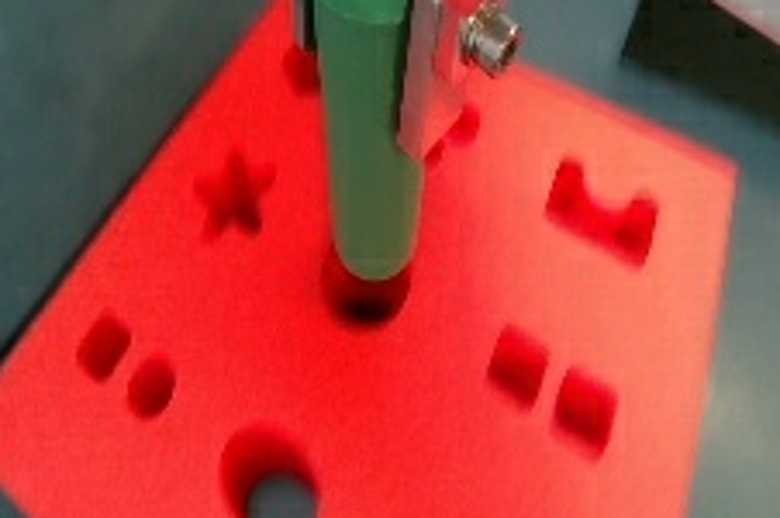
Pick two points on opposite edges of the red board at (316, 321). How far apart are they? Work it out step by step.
Actual size ≈ 24.7 cm
Endpoints: (67, 282), (704, 382)
Size in the image = √((704 − 67)² + (382 − 282)²) = 645 px
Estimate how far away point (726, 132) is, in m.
0.304
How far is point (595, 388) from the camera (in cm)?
19.4
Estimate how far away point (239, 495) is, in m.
0.209
